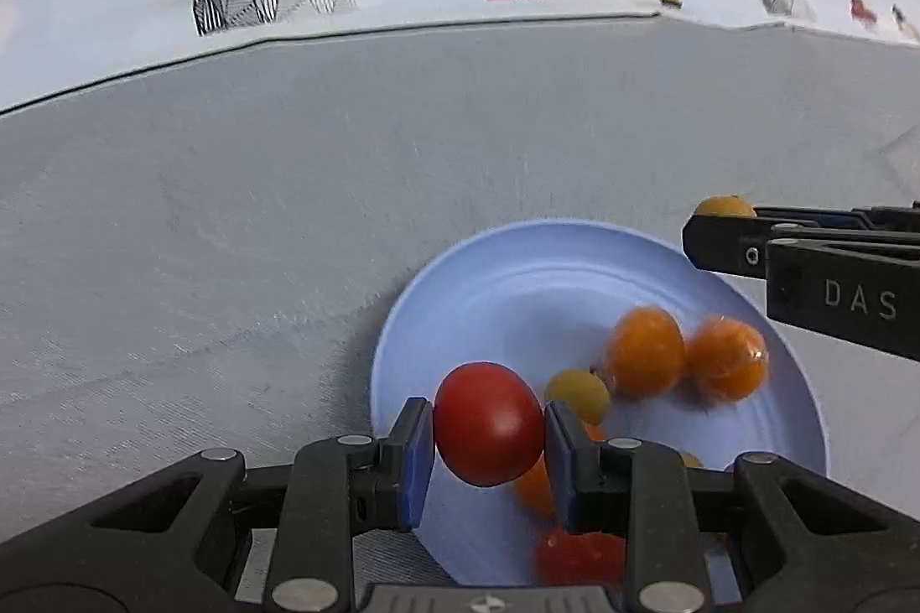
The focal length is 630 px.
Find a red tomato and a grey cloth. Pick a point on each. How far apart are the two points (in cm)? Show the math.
Red tomato: at (489, 434), depth ~ 14.4 cm
Grey cloth: at (132, 248), depth ~ 25.9 cm
Difference in the image plane ~ 17.5 cm
Depth difference = 25.9 - 14.4 = 11.5 cm
Straight-line distance = sqrt(difference in the image plane**2 + depth difference**2) = sqrt(17.5**2 + 11.5**2) = 20.9 cm
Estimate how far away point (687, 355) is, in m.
0.270
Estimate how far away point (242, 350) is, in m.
0.244
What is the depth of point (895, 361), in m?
0.321
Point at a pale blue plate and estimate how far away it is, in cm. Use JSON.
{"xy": [510, 282], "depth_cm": 29.0}
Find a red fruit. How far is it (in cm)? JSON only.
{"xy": [581, 554], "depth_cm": 19.3}
